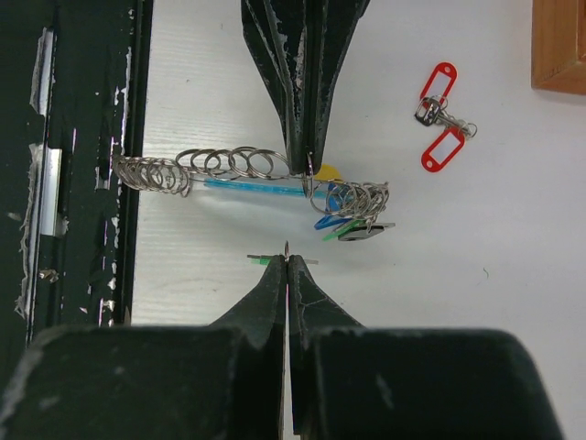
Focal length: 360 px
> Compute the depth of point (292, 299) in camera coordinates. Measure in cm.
Estimated at 9.7cm.
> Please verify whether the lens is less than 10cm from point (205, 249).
no
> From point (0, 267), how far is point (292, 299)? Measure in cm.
Just about 28.3cm.
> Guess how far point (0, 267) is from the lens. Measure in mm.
The depth is 270mm.
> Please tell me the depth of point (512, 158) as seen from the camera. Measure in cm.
Its depth is about 33.6cm.
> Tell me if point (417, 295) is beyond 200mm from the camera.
yes
